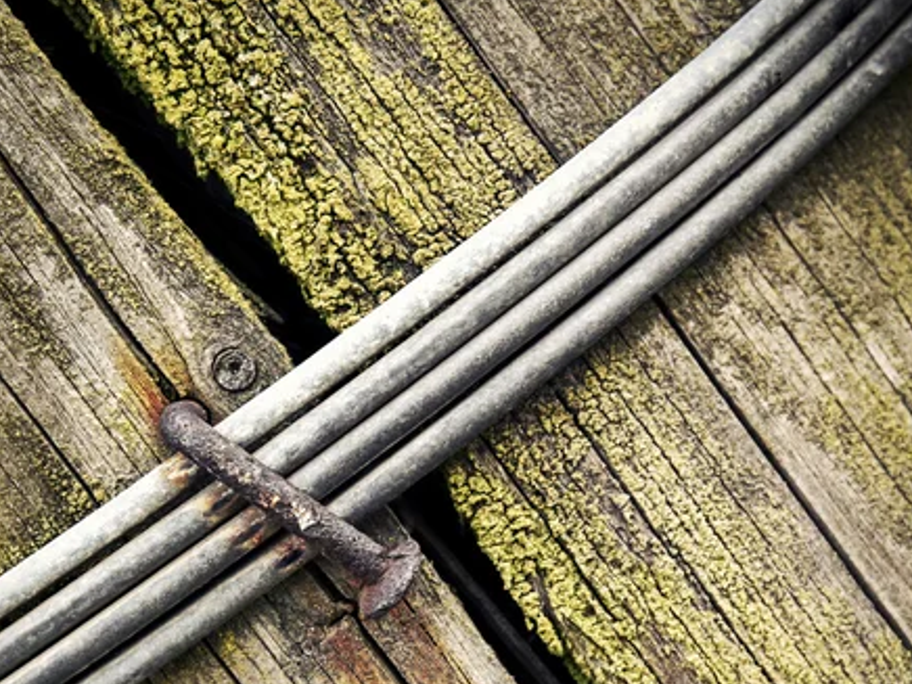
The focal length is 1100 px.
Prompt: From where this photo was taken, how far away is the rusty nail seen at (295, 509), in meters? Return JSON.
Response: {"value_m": 0.197}

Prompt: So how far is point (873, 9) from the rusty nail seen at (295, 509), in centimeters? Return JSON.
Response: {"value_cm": 15.2}

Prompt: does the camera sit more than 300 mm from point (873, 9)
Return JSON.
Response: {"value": false}

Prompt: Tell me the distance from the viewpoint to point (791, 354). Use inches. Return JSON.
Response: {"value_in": 9.1}

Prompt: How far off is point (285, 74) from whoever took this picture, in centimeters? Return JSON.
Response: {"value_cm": 21.8}

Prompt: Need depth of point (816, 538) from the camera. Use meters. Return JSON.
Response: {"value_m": 0.231}

